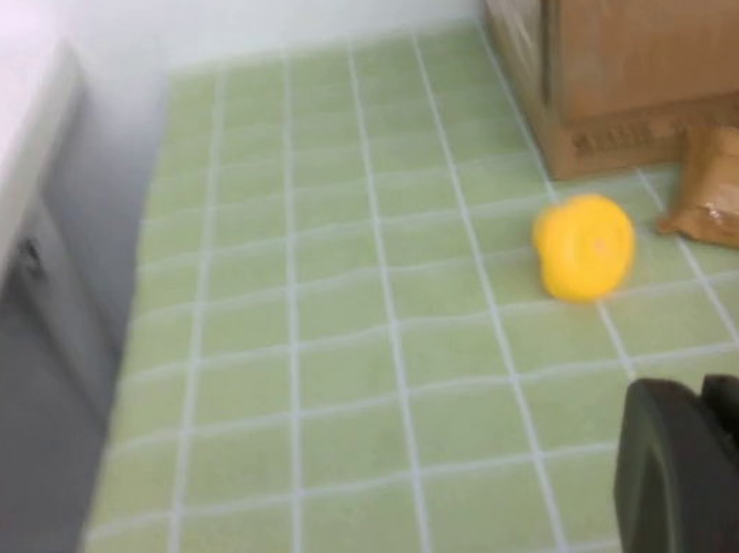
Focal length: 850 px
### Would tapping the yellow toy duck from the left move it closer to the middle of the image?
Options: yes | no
no

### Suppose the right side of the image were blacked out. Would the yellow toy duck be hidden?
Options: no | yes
yes

